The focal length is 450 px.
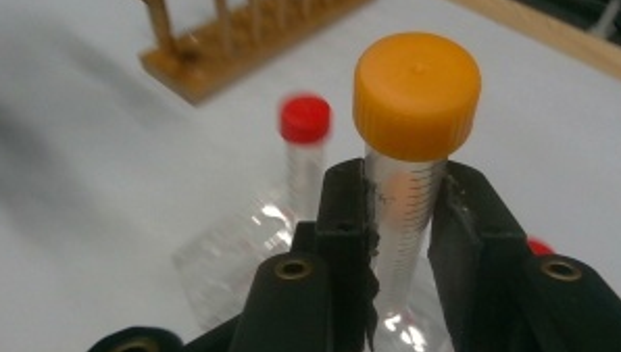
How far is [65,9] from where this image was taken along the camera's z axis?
0.443 meters

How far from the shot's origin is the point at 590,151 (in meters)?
0.337

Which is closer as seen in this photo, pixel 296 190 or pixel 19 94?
pixel 296 190

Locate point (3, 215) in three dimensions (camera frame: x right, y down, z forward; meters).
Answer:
(-0.186, 0.024, 0.295)

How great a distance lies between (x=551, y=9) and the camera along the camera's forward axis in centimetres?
166.0

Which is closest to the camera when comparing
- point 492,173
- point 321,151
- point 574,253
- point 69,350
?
point 321,151

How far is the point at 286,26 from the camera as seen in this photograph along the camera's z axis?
1.324 ft

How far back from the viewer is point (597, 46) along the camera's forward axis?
464mm

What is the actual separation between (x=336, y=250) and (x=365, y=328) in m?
0.017

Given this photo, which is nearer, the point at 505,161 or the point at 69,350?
the point at 69,350

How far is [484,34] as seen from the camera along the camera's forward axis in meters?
0.439

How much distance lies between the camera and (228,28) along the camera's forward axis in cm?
35.1

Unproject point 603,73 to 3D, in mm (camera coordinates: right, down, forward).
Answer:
(278, -97, 402)

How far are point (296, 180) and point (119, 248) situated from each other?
5.59 inches

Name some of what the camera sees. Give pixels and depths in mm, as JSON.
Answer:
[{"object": "rack", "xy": [228, 259], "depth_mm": 197}]

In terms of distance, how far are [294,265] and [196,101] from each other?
30.4cm

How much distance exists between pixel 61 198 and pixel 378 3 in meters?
0.345

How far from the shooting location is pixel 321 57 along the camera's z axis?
16.01 inches
